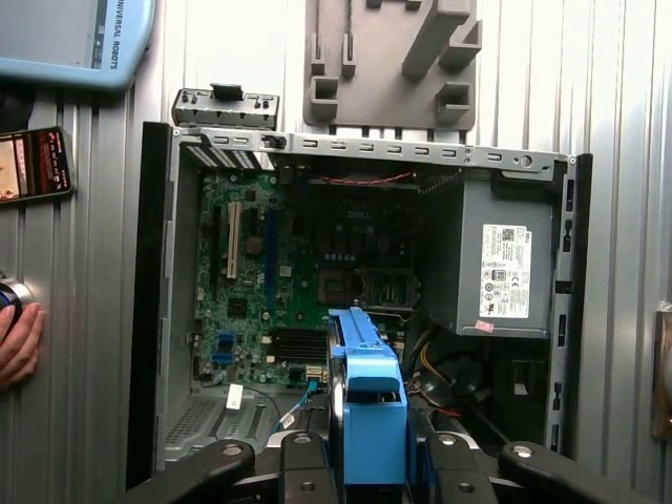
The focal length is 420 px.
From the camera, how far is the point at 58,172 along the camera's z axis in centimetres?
46.5

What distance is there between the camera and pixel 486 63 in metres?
0.505

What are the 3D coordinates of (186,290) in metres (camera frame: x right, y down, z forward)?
(-0.159, 0.035, 0.441)

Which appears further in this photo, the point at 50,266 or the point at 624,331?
the point at 624,331

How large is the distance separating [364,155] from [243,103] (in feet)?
0.405

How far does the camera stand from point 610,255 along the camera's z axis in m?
0.514

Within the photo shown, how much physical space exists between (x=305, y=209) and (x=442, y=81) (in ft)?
0.742

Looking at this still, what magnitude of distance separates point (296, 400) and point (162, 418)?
0.188 meters

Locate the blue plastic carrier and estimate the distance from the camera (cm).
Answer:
[369,415], 13.4 cm

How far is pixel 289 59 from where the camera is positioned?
0.490 meters

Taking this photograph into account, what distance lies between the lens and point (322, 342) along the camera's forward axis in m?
0.474

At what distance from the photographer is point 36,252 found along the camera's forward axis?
0.477 meters

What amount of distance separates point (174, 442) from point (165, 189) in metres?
0.217

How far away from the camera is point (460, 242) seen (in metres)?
0.345

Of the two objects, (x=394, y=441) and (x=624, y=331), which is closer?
(x=394, y=441)

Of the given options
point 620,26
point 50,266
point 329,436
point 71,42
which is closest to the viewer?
point 329,436

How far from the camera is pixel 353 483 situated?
0.132 metres

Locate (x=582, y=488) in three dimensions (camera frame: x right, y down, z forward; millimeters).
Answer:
(55, 51, 91)
